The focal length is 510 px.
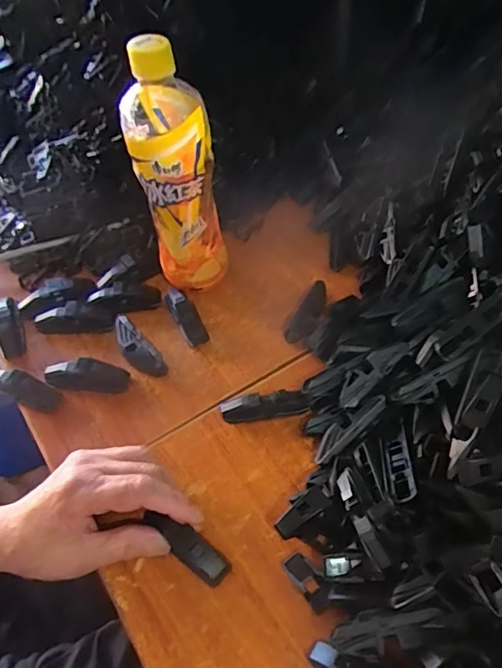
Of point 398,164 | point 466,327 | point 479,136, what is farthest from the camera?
point 398,164

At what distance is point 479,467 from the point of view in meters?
0.310

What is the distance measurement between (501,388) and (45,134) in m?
0.548

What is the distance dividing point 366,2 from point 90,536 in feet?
1.971

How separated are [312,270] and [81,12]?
1.473ft

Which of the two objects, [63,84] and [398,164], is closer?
[398,164]

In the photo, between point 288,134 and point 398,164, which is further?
point 288,134

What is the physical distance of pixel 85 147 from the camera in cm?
57.9

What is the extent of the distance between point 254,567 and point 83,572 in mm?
117

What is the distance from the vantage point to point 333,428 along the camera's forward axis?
39.2 cm

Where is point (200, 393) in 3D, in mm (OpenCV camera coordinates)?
(-44, 54, 452)

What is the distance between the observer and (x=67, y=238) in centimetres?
56.8

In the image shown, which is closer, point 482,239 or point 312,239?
point 482,239

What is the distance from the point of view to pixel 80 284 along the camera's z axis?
52.3cm

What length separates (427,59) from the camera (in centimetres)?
57.6

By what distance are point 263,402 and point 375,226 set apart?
226 mm

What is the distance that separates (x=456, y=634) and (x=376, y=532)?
7.2 cm

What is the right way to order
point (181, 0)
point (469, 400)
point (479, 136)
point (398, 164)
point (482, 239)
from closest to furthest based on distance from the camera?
point (469, 400) → point (482, 239) → point (479, 136) → point (398, 164) → point (181, 0)

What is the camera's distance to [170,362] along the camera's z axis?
47.4cm

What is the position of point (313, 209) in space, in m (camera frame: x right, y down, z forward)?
(0.075, -0.143, 0.606)

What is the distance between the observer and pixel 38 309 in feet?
1.668

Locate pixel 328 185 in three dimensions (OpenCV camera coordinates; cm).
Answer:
(9.0, -16.8, 59.3)

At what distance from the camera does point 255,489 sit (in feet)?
1.282
